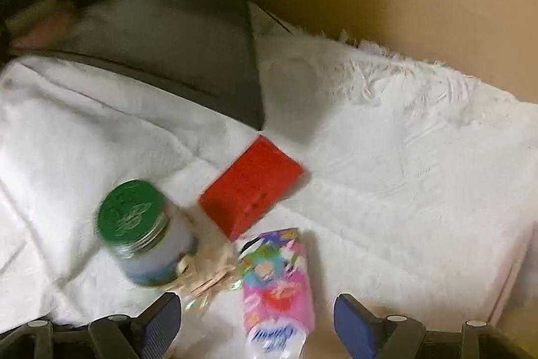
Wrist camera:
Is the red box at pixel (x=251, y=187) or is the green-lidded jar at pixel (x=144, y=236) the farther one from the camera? The red box.
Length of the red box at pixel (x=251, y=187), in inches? About 3.8 inches.
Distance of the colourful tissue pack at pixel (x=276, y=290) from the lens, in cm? About 28.1 centimetres.
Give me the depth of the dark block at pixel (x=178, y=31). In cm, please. About 28.8 centimetres.
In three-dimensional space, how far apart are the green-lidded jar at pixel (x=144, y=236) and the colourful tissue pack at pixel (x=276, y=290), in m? About 0.109 metres.
